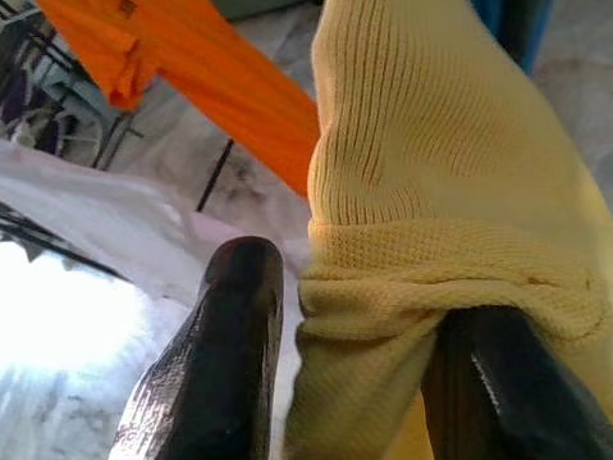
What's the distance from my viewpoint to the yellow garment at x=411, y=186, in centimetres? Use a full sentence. From where the picture was taken, the yellow garment at x=411, y=186 is about 9.9 cm away.
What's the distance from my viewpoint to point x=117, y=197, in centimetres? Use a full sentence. From where the picture was taken, point x=117, y=197 is about 75.2 cm away.
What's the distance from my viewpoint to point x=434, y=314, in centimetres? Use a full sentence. From where the picture was taken, point x=434, y=314 is about 7.3 cm away.
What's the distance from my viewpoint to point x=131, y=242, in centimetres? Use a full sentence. From where the picture was taken, point x=131, y=242 is about 73.7 cm away.
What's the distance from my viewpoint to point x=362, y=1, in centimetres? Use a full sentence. From where the picture was taken, point x=362, y=1 is about 10.3 cm away.
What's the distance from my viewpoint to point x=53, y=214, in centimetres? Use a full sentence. From where the picture was taken, point x=53, y=214 is about 69.4 cm away.
